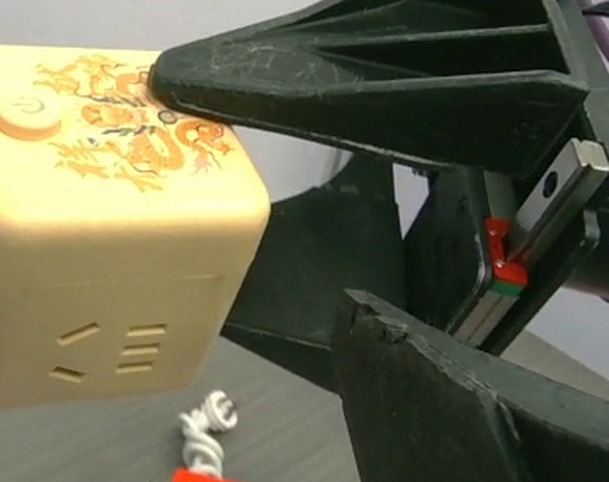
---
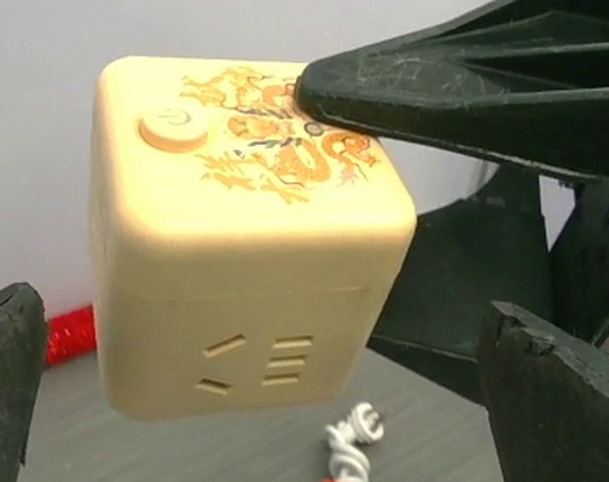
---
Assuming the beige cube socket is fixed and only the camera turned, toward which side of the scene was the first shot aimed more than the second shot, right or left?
Right
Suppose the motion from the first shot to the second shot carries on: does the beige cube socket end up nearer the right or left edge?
Right
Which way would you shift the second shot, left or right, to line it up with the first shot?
Left
